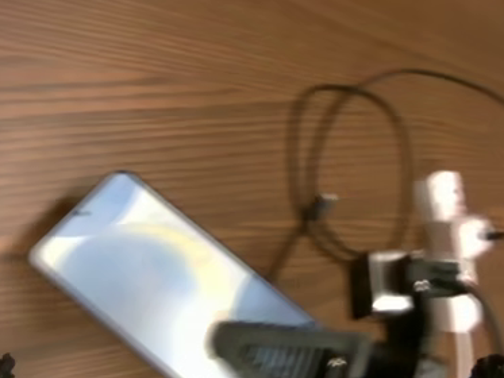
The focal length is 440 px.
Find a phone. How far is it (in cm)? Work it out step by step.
Location: (142, 267)
Edge pixels: (141, 353), (227, 250)
Apparent size = √((227 - 141)² + (353 - 250)²) = 134 px
True size ≈ 7.4 cm
Depth = focal length · true size / apparent size = 440 · 7.4 / 134 = 24.3 cm
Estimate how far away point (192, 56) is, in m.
0.365
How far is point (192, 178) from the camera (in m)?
0.363
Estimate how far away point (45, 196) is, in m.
0.296
